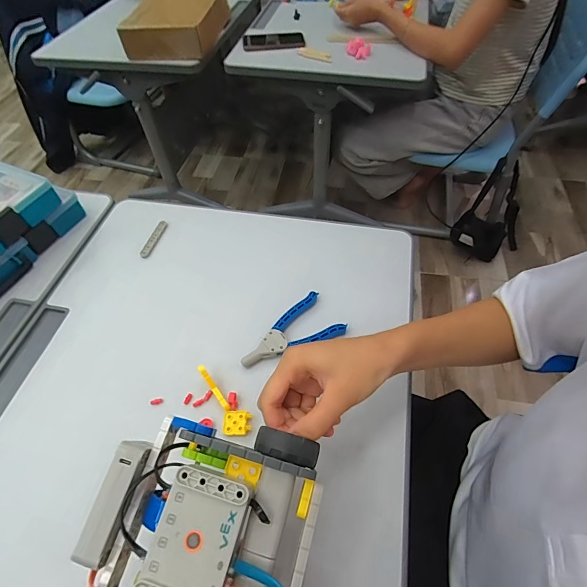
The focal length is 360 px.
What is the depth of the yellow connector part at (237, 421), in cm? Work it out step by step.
Edges: (222, 427), (251, 427)
Physical size across the view ≈ 3.1 cm
Size in pixels = 251 − 222 = 29 px
Distance from the camera = focal length × physical size / size in pixels = 360 × 3.1 / 29 = 38.5 cm
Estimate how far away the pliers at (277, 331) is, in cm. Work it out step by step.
Edges: (241, 360), (317, 299)
Physical size across the view ≈ 12.2 cm
Size in pixels = √((317 − 241)² + (360 − 299)²) = 97 px
Distance from the camera = focal length × physical size / size in pixels = 360 × 12.2 / 97 = 45.3 cm
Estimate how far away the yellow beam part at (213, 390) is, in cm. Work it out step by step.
Edges: (199, 366), (228, 411)
Physical size across the view ≈ 6.0 cm
Size in pixels = √((228 − 199)² + (411 − 366)²) = 54 px
Distance from the camera = focal length × physical size / size in pixels = 360 × 6.0 / 54 = 40.0 cm
